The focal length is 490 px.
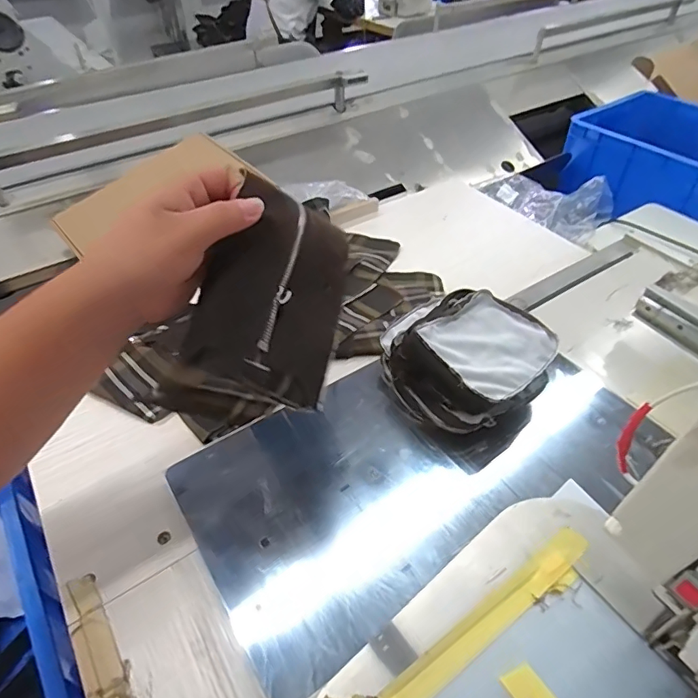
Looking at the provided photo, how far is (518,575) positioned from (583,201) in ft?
2.615

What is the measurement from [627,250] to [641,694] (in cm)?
62.2

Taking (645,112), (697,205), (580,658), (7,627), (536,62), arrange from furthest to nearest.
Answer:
(536,62) > (645,112) > (697,205) > (7,627) > (580,658)

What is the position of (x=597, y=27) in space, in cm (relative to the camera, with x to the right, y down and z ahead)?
(81.0, -104.7, 160.0)

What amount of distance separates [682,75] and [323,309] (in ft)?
5.629

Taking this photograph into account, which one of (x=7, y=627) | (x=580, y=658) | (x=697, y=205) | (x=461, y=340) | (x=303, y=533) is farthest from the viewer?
(x=697, y=205)

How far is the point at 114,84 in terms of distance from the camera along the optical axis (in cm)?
127.8

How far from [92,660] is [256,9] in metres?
2.568

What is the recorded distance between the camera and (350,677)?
361 mm

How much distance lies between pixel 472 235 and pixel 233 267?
566 mm

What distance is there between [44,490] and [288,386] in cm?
30.9

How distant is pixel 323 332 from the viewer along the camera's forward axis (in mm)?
376

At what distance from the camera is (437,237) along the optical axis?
829 millimetres

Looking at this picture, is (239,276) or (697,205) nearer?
(239,276)

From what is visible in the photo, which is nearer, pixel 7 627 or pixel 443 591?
pixel 443 591

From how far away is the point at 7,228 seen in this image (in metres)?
0.912

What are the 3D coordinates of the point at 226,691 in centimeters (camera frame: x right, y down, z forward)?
(-9.3, 26.0, 37.3)

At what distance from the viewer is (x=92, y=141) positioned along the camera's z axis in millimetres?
957

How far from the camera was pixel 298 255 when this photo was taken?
375 mm

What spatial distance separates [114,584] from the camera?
0.430m

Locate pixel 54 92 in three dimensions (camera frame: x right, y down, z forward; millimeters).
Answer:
(-739, -645, 1235)

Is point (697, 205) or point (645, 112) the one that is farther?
point (645, 112)

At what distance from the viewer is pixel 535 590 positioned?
0.404 meters
